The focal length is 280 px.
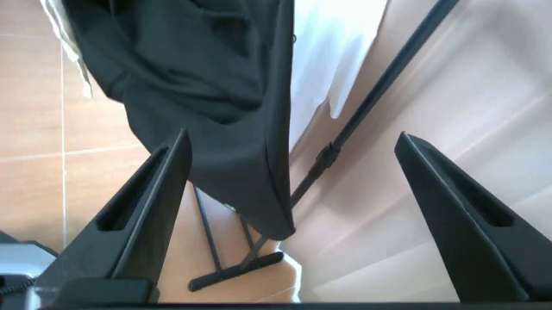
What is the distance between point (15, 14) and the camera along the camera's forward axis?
4.990ft

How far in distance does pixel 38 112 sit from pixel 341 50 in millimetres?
1347

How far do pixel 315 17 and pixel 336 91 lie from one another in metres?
0.182

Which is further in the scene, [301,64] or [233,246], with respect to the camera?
[233,246]

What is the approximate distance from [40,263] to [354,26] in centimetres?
99.0

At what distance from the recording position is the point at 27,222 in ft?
3.202

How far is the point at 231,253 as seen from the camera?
119.3cm

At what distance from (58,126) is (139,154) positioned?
1.209 feet

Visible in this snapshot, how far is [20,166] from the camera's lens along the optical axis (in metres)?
1.076

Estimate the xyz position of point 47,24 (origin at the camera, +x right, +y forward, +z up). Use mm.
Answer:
(-1285, 1557, 744)

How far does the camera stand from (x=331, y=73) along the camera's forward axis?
26.78 inches

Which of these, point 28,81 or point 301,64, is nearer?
point 301,64

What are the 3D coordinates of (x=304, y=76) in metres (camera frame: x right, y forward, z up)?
(0.080, 0.724, 0.206)

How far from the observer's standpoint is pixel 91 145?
1222mm

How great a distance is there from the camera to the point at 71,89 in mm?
1353

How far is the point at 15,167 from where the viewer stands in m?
1.068

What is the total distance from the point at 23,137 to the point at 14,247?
630 millimetres

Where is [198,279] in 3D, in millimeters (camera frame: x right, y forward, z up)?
(-290, 1078, -485)

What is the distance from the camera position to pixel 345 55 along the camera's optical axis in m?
0.652

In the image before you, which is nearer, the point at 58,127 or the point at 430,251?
the point at 430,251

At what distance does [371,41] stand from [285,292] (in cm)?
101.5
